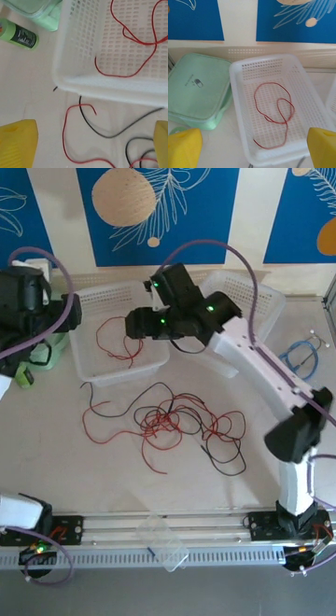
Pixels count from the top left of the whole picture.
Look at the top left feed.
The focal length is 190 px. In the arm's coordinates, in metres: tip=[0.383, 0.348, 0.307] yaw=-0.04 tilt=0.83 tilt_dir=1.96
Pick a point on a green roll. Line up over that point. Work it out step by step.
Green roll: pixel (15, 36)
Where the gripper would land: (160, 118)
Offset right in the picture ~ -0.297 m
Offset up in the picture ~ 0.179 m
Picture right, in the arm's axes = (cos(yaw), sin(yaw)) = (cos(-0.04), sin(-0.04)) = (0.999, -0.040)
Picture up, in the arm's axes = (-sin(yaw), cos(yaw)) = (0.040, 0.999)
Move = offset right * picture right + offset up * picture up = -0.297 * (0.999, -0.040) + 0.179 * (0.040, 0.999) = (-0.290, 0.191) m
New position = tip + move = (0.383, 0.348) + (-0.290, 0.191) = (0.093, 0.539) m
Length of the move = sqrt((-0.290)**2 + 0.191**2) = 0.347 m
Lined up already (within 0.02 m)? 0.347 >= 0.02, so no
